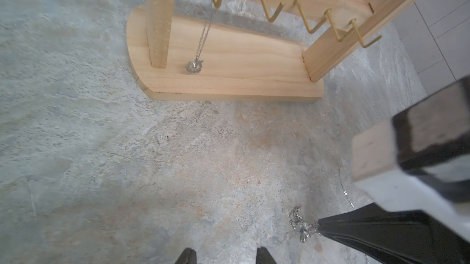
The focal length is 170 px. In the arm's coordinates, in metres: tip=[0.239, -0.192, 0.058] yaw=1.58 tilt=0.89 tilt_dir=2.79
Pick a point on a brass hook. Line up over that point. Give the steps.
Brass hook: pixel (278, 9)
Going straight down, the gripper lands at: (202, 243)
Gap right in the picture ≈ 0.032 m
Gap up in the picture ≈ 0.163 m
Picture right, in the arm's axes = (cos(yaw), sin(yaw)) = (cos(1.58), sin(1.58)) = (-0.009, 1.000)
Picture up, in the arm's axes = (-sin(yaw), cos(yaw)) = (-1.000, -0.009)
Move = gap right × picture right + gap up × picture up = 0.032 × (-0.009, 1.000) + 0.163 × (-1.000, -0.009) = (-0.163, 0.031) m
New position = tip + move = (0.239, -0.192) + (-0.163, 0.031) = (0.076, -0.161) m
Distance to move = √((-0.163)² + 0.031²) = 0.166 m
Lined up before the move (within 0.02 m)? 0.166 ≥ 0.02, so no
